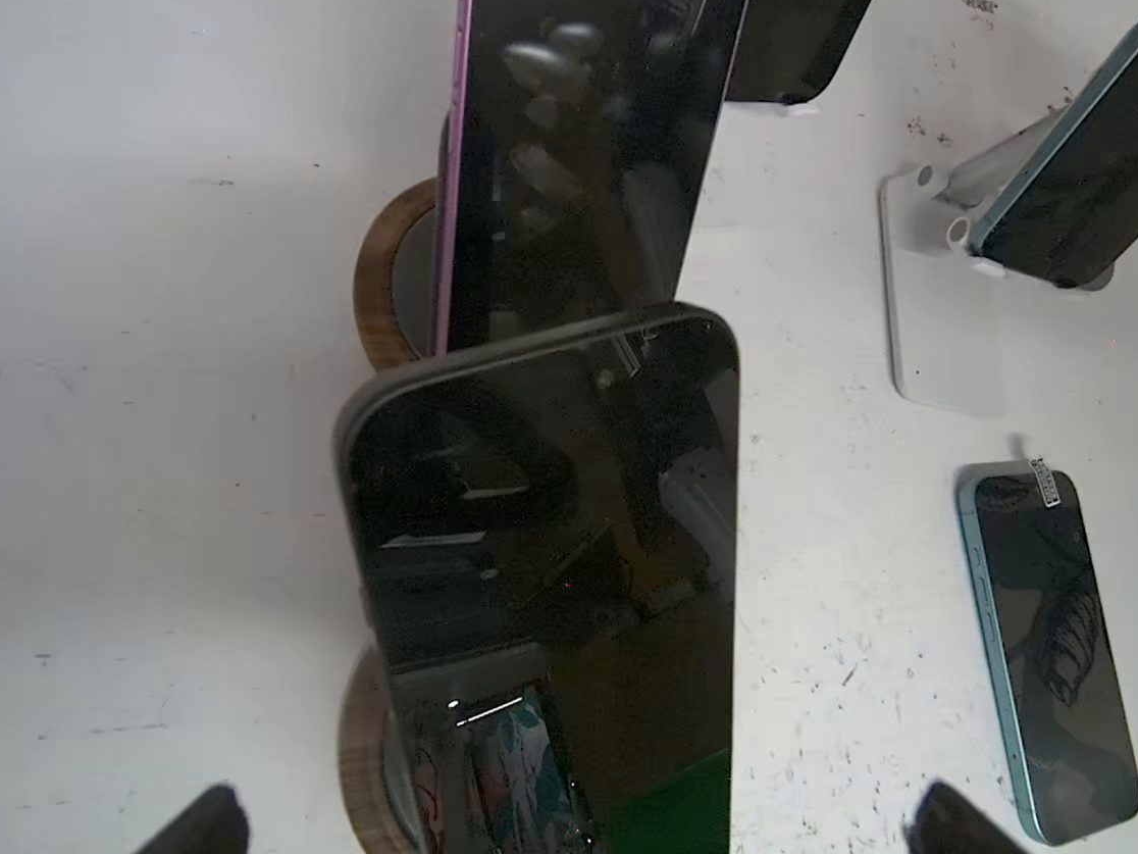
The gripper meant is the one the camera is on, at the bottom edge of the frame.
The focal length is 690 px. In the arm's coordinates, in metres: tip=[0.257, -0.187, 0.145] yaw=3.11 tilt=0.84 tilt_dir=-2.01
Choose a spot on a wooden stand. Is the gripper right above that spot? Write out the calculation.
Wooden stand: at (366, 780)
Where the gripper would land: (496, 769)
Error right in the image ≈ -0.011 m
Error up in the image ≈ -0.015 m
Image right, in the arm's axes = (cos(yaw), sin(yaw)) = (cos(3.11), sin(3.11)) = (-1.000, 0.032)
Image up, in the arm's axes = (-sin(yaw), cos(yaw)) = (-0.032, -1.000)
Move = error right × image right + error up × image up = -0.011 × (-1.000, 0.032) + (-0.015) × (-0.032, -1.000) = (0.011, 0.015) m
New position = tip + move = (0.257, -0.187) + (0.011, 0.015) = (0.268, -0.172) m
Length of the move = √(0.011² + 0.015²) = 0.019 m
Lined up (within 0.02 m)? 0.019 < 0.02, so yes
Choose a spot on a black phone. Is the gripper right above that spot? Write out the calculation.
Black phone: at (542, 591)
Where the gripper would land: (496, 769)
Error right in the image ≈ 0.002 m
Error up in the image ≈ 0.029 m
Image right, in the arm's axes = (cos(yaw), sin(yaw)) = (cos(3.11), sin(3.11)) = (-1.000, 0.032)
Image up, in the arm's axes = (-sin(yaw), cos(yaw)) = (-0.032, -1.000)
Move = error right × image right + error up × image up = 0.002 × (-1.000, 0.032) + 0.029 × (-0.032, -1.000) = (-0.003, -0.029) m
New position = tip + move = (0.257, -0.187) + (-0.003, -0.029) = (0.254, -0.216) m
Length of the move = √((-0.003)² + (-0.029)²) = 0.029 m
Lined up (within 0.02 m)? 0.029 ≥ 0.02, so no
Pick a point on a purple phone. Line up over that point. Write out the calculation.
Purple phone: at (584, 92)
Where the gripper would land: (496, 769)
Error right in the image ≈ 0.016 m
Error up in the image ≈ 0.139 m
Image right, in the arm's axes = (cos(yaw), sin(yaw)) = (cos(3.11), sin(3.11)) = (-1.000, 0.032)
Image up, in the arm's axes = (-sin(yaw), cos(yaw)) = (-0.032, -1.000)
Move = error right × image right + error up × image up = 0.016 × (-1.000, 0.032) + 0.139 × (-0.032, -1.000) = (-0.020, -0.138) m
New position = tip + move = (0.257, -0.187) + (-0.020, -0.138) = (0.237, -0.325) m
Length of the move = √((-0.020)² + (-0.138)²) = 0.139 m
Already lined up (within 0.02 m)? 0.139 ≥ 0.02, so no
